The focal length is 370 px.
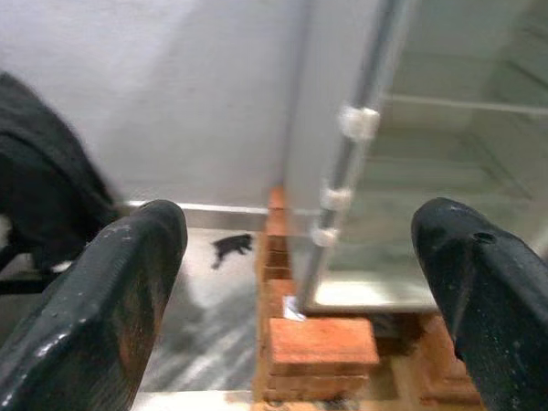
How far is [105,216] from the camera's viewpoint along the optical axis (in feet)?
2.22

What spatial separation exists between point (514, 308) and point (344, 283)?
0.72m

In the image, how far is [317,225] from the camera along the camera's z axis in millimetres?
567

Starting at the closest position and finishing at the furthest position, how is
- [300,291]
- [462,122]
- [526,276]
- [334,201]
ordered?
[526,276], [334,201], [300,291], [462,122]

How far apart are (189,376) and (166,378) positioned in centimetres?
4.9

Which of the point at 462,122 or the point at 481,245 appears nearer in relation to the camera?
the point at 481,245

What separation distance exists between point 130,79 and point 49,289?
2.930 feet

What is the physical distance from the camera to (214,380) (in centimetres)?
83.4

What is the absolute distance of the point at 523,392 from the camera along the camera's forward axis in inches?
2.43

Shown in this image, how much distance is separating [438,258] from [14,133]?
635mm

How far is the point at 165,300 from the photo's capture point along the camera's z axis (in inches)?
3.53

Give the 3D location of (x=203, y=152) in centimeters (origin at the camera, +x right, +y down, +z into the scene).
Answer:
(-18.7, -13.7, 98.5)

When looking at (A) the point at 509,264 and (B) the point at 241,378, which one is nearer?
(A) the point at 509,264

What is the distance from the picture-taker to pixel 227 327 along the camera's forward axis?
3.028 ft

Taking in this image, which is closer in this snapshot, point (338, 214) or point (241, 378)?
point (338, 214)

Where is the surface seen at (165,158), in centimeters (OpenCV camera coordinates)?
(-28.8, -12.4, 99.4)

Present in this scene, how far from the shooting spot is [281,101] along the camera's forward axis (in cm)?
89.0

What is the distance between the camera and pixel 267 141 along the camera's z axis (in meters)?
0.96

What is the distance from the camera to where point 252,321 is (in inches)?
36.99

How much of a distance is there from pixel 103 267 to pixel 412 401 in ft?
3.11

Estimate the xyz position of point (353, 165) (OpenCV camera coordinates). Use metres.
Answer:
(0.104, -0.051, 0.484)

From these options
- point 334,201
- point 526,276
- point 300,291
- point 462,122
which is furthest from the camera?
point 462,122
